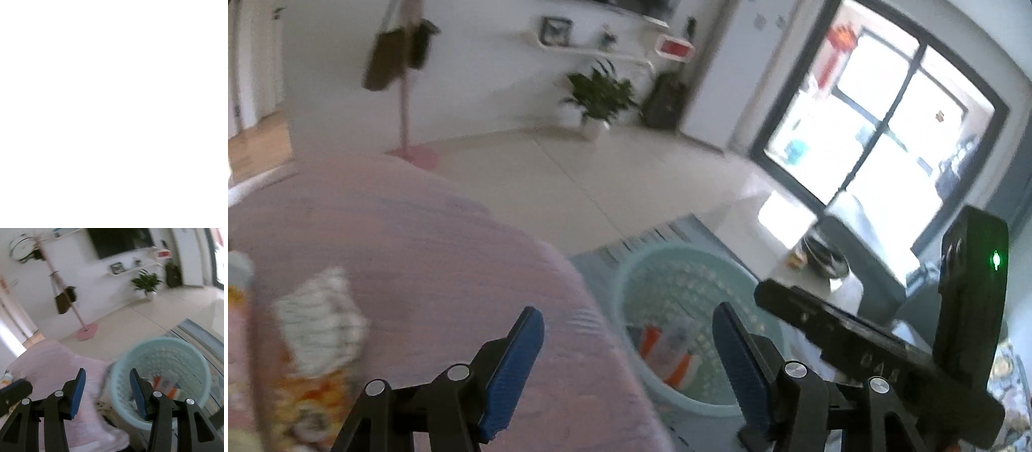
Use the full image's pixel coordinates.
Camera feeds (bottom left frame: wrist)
**How far does the camera sit from point x=39, y=376, in m? Roughly is fine.**
Approx. 0.3 meters

**How far does the camera sit from point x=126, y=259, in m? Roughly is fine.**
Approx. 1.5 meters

**How far does the camera sit from point x=163, y=332, in m? Roughly is fine.**
Approx. 1.2 meters

**How far does the camera sit from point x=76, y=265, in m? Roughly is fine.**
Approx. 1.3 meters

**How far does the camera sit from point x=38, y=365, in m? Roughly is fine.**
Approx. 0.3 meters

**How far does the camera sit from point x=168, y=308, in m? Roughly is fine.**
Approx. 1.5 meters

**What's the 3D distance point x=76, y=265 to point x=126, y=259, in m? Roughly is fine.**
Approx. 0.8 meters

